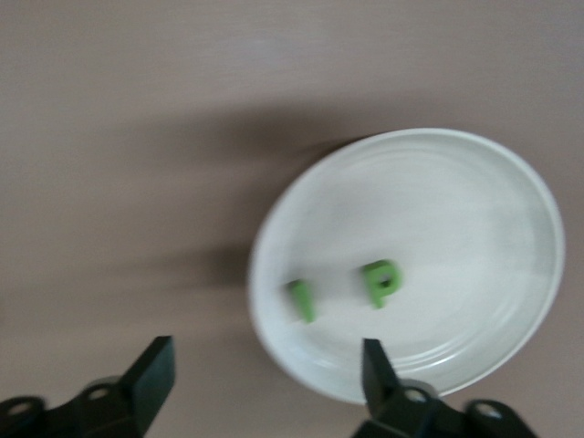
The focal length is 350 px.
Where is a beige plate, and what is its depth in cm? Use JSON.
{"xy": [474, 209], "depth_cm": 22.8}
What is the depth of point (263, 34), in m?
0.196
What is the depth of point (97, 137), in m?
0.214
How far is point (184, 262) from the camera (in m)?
0.243
